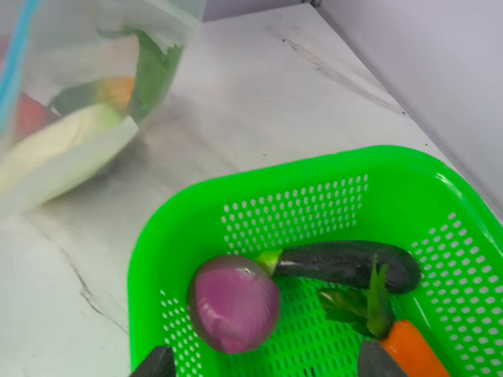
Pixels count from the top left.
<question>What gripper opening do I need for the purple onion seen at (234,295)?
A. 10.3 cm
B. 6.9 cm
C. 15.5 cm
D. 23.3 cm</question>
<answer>B.</answer>
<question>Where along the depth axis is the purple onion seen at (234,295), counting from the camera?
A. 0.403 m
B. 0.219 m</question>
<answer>B.</answer>
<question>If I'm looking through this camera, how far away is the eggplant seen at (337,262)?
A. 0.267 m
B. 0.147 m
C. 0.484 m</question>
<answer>A.</answer>
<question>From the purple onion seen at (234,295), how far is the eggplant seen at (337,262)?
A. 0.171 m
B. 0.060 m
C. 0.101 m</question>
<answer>C.</answer>
